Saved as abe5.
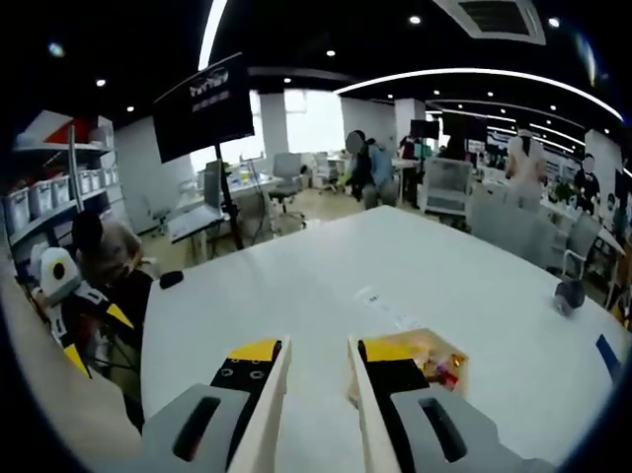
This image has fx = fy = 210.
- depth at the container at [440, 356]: 30cm
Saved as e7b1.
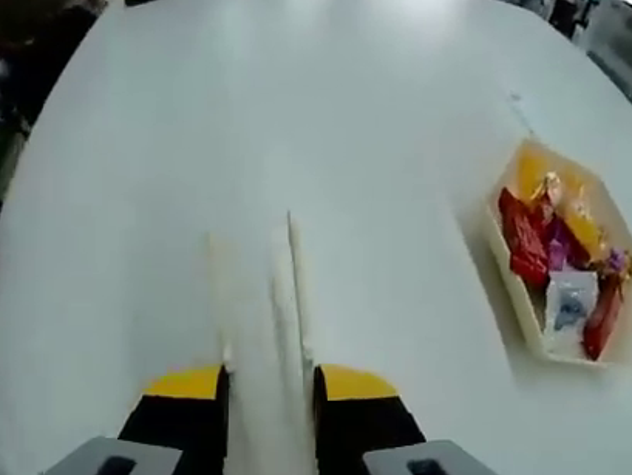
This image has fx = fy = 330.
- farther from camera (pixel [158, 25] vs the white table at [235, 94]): Pixel [158, 25]
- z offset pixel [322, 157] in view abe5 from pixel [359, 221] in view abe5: 335cm
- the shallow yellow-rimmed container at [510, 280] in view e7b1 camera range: 19cm
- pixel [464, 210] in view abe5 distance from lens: 156cm
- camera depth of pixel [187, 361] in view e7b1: 17cm
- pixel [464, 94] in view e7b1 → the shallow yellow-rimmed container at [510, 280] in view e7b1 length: 24cm
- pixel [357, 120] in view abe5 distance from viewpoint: 519cm
